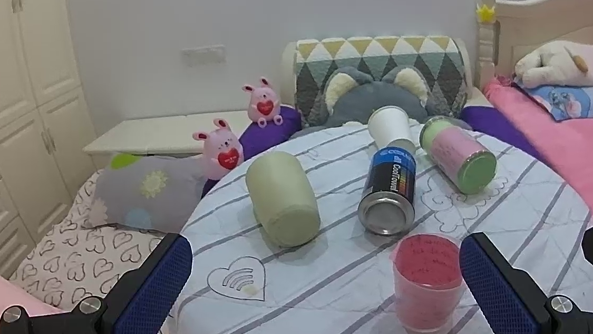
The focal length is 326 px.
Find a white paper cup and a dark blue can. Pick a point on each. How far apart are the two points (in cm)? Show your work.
White paper cup: at (389, 124), depth ≈ 51.1 cm
Dark blue can: at (388, 190), depth ≈ 34.0 cm
Offset across the image ≈ 8.8 cm
Depth offset = 51.1 - 34.0 = 17.1 cm
Distance = √(offset across the image² + depth offset²) = √(8.8² + 17.1²) = 19.2 cm
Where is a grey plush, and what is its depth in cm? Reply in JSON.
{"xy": [372, 96], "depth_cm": 106.2}
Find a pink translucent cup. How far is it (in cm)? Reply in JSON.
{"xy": [427, 282], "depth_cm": 22.6}
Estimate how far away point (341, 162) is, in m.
0.520
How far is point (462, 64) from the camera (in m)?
1.148
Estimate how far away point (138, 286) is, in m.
0.074
